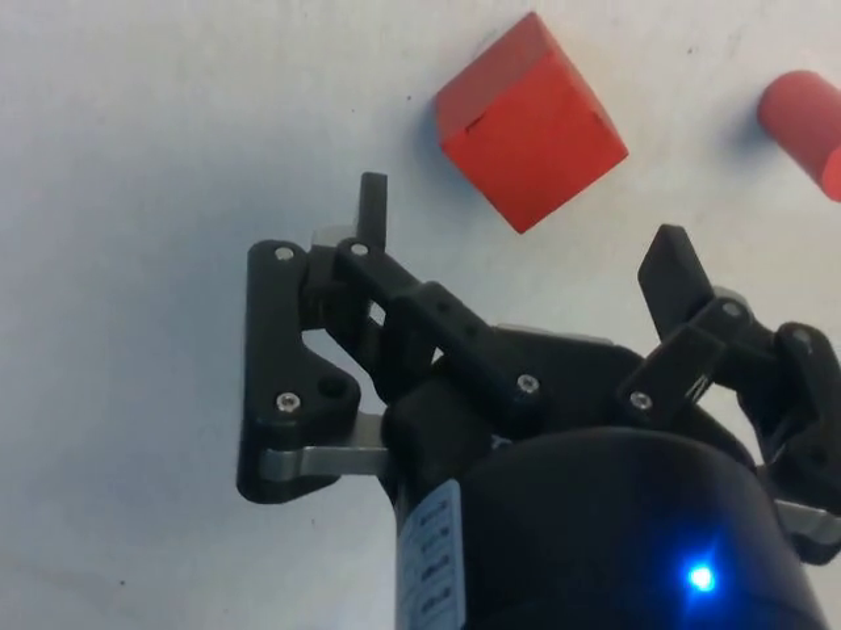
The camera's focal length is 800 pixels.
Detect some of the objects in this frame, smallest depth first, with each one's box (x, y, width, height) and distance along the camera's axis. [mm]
- red cube: [435, 13, 193, 219], 278 mm
- red cylinder: [758, 71, 83, 131], 304 mm

